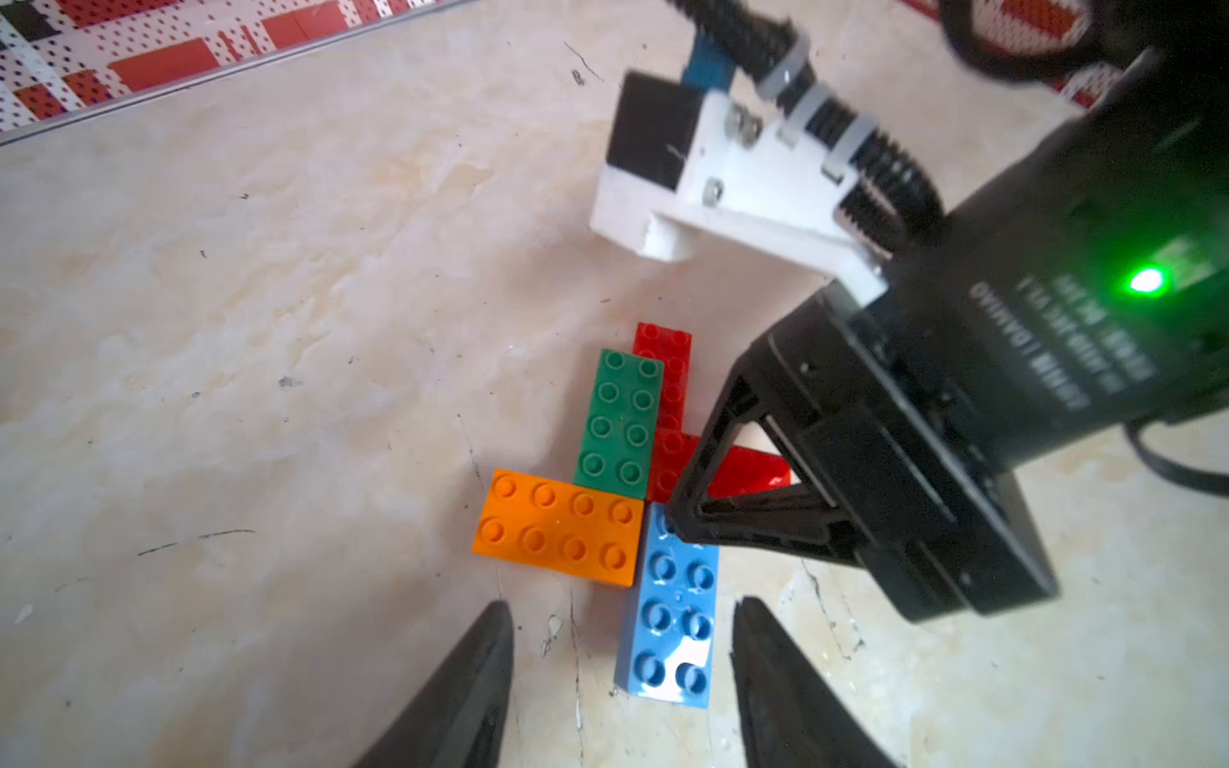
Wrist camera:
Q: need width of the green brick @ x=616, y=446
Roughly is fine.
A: Approximately 3 centimeters.
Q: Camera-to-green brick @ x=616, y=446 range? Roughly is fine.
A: Approximately 19 centimeters.
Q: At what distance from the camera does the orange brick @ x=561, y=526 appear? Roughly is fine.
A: Approximately 17 centimeters.
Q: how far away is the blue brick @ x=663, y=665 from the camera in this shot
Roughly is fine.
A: Approximately 15 centimeters.
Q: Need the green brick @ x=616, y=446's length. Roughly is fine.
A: Approximately 6 centimeters.
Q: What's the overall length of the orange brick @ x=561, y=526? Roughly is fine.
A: Approximately 6 centimeters.
